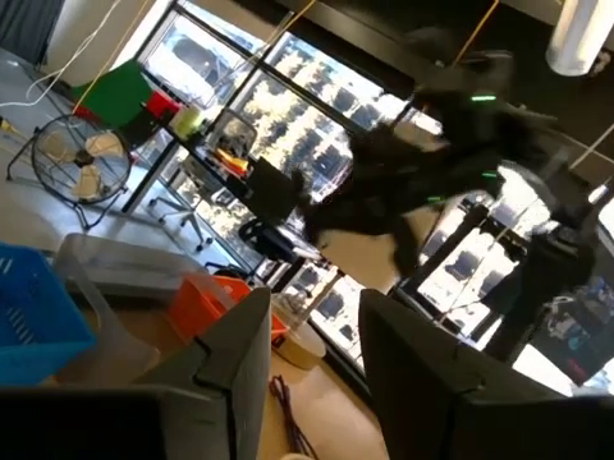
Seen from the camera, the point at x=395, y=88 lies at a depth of 3.79 m.
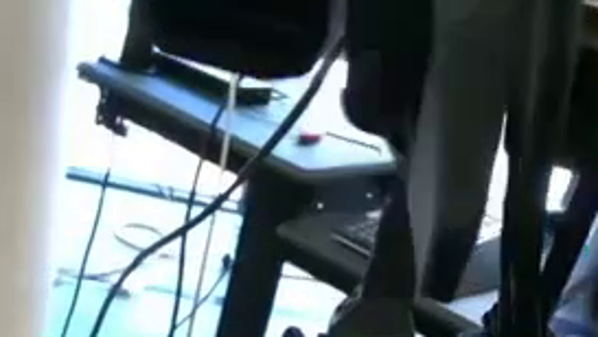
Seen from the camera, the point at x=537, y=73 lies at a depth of 0.09 m.
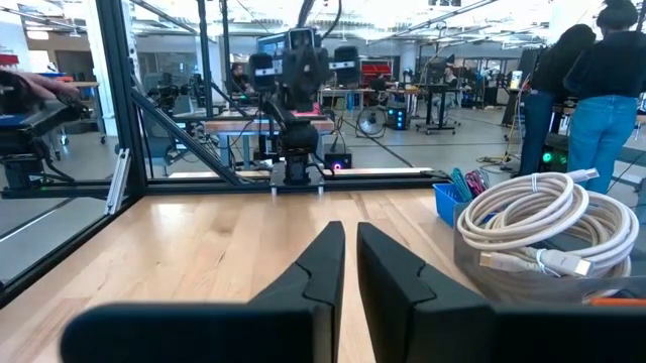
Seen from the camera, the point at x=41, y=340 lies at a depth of 0.33 m.
